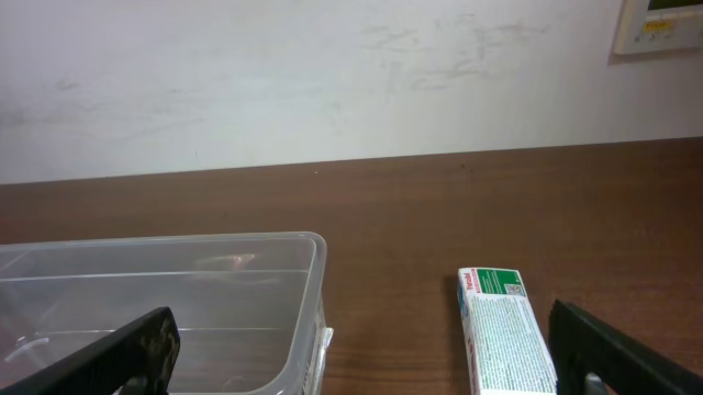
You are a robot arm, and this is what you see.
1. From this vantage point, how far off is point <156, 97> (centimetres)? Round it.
60 centimetres
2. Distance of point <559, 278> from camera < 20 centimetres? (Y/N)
N
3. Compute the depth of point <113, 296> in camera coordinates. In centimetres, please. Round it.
31 centimetres
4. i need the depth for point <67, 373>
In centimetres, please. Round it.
6 centimetres
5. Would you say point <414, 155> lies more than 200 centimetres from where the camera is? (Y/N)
N
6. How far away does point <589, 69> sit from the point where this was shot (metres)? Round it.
0.53 metres
